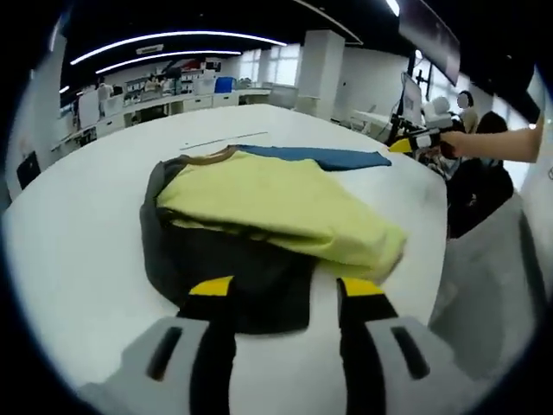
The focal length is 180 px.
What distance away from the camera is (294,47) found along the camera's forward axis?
164.63 inches

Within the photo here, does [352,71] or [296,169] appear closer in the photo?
[296,169]

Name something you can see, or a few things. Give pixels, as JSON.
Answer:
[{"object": "white round table", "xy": [77, 233]}]

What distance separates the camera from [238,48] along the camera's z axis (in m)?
4.84

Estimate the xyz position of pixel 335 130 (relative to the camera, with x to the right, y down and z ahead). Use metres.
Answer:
(0.213, -0.304, 0.712)

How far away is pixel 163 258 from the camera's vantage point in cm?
13.3

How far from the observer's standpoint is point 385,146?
26.42 inches

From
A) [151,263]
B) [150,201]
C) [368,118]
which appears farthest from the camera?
[368,118]

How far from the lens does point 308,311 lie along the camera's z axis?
0.14m

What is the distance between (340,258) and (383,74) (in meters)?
5.58

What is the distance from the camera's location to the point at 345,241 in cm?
16.5

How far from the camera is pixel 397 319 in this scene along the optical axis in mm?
58

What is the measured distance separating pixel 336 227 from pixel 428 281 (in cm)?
16.5

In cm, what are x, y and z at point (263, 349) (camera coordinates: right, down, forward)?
(-1.8, 12.1, 11.4)

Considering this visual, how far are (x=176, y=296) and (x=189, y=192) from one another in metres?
0.18

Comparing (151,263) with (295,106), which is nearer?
(151,263)

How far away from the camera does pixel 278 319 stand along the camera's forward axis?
0.13 m

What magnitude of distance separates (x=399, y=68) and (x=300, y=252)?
5.62 metres
